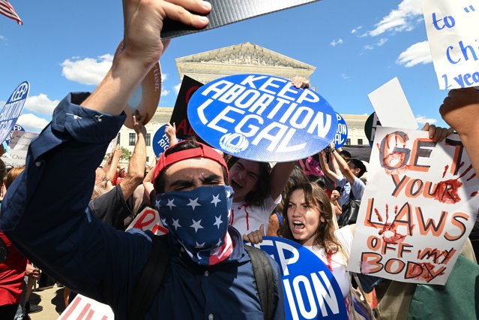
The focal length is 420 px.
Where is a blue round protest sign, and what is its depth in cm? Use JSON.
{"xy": [262, 118], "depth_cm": 152.1}
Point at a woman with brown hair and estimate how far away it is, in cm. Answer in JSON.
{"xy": [317, 229], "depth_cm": 177.5}
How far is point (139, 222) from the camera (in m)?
1.884
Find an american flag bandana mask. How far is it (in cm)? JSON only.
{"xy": [199, 221], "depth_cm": 115.7}
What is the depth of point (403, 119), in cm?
145.3
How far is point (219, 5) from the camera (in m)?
0.906
